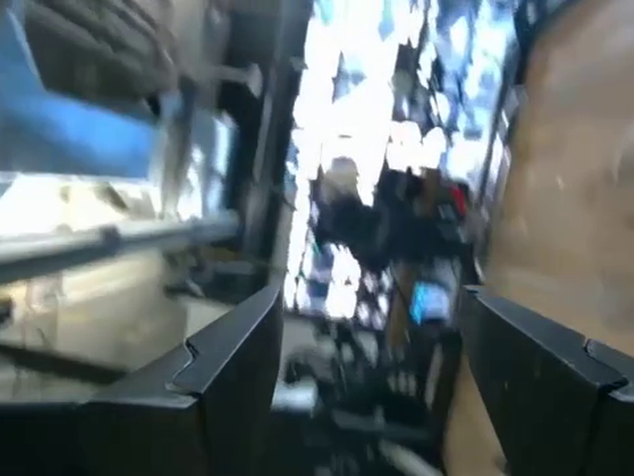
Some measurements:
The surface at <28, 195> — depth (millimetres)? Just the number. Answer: 2198
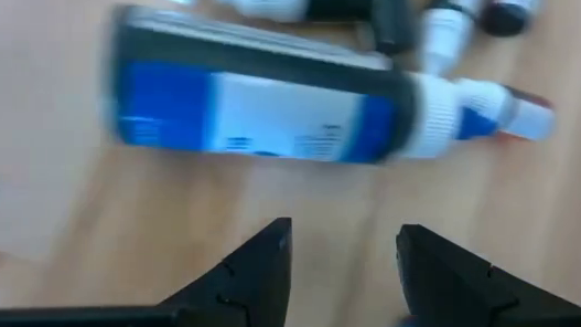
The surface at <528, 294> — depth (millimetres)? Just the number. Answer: 60
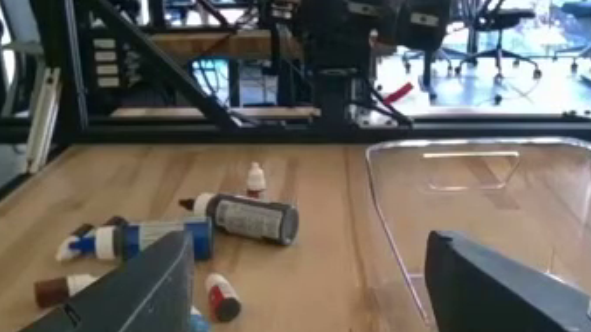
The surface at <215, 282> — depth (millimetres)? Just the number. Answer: 417
